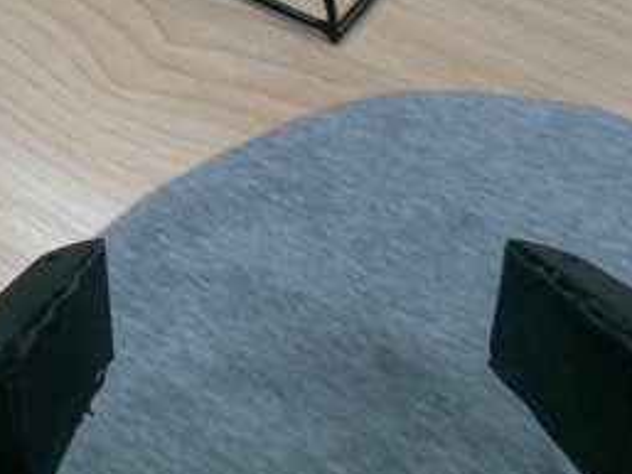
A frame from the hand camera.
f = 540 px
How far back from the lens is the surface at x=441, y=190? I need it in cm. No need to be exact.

about 15 cm

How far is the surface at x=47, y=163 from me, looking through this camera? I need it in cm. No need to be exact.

about 15 cm

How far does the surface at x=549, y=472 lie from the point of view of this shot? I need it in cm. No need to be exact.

about 12 cm

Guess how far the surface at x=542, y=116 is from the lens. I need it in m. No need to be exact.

about 0.17 m

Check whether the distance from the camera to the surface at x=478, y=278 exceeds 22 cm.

no

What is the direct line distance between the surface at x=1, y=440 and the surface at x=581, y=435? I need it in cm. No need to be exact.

about 8 cm

